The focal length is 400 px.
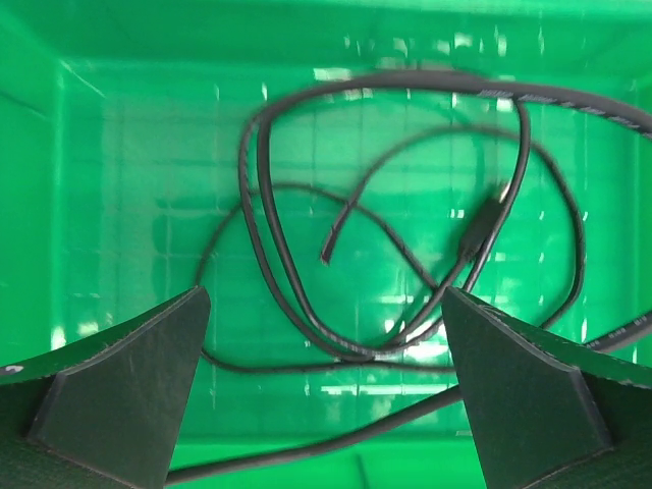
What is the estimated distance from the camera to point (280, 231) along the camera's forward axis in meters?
0.223

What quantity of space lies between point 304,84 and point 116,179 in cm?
12.0

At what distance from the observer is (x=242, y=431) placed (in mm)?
228

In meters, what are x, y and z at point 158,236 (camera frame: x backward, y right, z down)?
(-0.227, -0.097, -0.008)

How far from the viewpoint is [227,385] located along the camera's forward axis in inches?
8.97

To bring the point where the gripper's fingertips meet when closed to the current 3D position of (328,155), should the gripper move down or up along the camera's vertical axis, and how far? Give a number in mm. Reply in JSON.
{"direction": "up", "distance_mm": 72}

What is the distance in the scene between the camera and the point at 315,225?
231 mm

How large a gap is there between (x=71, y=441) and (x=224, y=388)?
16.2 centimetres

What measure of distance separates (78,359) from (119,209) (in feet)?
0.543

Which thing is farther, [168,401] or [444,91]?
[444,91]

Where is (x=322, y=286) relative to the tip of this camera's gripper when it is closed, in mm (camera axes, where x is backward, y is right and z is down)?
(-81, -2, 4)

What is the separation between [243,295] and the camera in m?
0.229

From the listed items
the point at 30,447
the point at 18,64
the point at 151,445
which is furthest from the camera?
the point at 18,64

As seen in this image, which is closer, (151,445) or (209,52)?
(151,445)

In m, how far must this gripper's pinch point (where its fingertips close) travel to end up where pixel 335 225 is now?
0.085

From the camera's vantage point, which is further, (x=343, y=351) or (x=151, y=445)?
(x=343, y=351)

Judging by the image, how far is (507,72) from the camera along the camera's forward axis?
232mm

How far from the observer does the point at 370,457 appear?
21.4 centimetres

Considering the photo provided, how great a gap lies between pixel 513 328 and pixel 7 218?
22.4 cm

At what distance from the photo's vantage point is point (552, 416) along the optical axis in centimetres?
7.7

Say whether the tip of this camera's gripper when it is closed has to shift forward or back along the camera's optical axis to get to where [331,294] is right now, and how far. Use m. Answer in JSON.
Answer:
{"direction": "forward", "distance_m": 0.081}

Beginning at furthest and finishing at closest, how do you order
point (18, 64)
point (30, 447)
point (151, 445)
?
point (18, 64) → point (151, 445) → point (30, 447)

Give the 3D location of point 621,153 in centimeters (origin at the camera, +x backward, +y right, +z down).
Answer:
(-23.8, 17.7, -5.9)

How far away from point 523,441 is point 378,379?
0.480 ft

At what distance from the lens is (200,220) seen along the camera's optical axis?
0.747 feet

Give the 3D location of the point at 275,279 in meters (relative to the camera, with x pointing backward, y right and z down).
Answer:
(-0.229, -0.030, 0.016)

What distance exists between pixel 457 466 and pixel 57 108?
29.2cm
